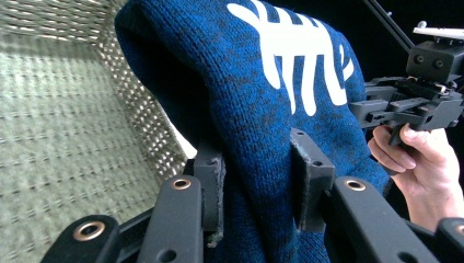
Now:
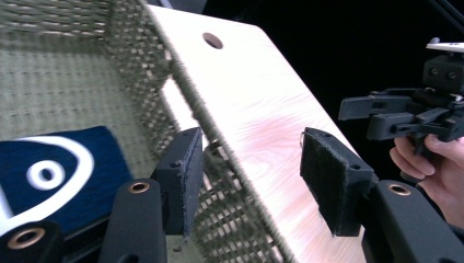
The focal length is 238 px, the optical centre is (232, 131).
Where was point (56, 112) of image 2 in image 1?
[55, 114]
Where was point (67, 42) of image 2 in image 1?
[62, 46]
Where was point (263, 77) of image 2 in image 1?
hidden
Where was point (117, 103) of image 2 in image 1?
[111, 107]
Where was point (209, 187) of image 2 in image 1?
hidden
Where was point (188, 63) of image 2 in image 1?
hidden
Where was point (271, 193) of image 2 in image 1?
hidden
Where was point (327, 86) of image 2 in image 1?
hidden
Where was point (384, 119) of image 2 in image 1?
moved
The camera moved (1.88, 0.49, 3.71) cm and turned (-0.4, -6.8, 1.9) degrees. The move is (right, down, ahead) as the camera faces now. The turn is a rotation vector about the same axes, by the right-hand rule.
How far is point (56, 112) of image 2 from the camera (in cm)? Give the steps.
Same point in image 1: (55, 114)
Lens distortion: small
Corrected for the turn = (55, 114) rotated by (0.4, 6.8, -1.9) degrees = (95, 119)
Parallax in x = 95 - 56 = 39 px
Pixels from centre = 95 - 232 = -137 px
Depth = (focal length * move right - pixels from centre * move ahead) / parallax = (238 * 1.88 - (-137) * 3.71) / 39 = (447.44 - (-508.27)) / 39 = 955.71 / 39 = 24.5 cm
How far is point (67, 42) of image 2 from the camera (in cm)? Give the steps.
Same point in image 1: (62, 46)
Lens distortion: small
Corrected for the turn = (62, 46) rotated by (0.4, 6.8, -1.9) degrees = (99, 55)
Parallax in x = 99 - 67 = 32 px
Pixels from centre = 99 - 232 = -133 px
Depth = (focal length * move right - pixels from centre * move ahead) / parallax = (238 * 1.88 - (-133) * 3.71) / 32 = (447.44 - (-493.43)) / 32 = 940.87 / 32 = 29.4 cm
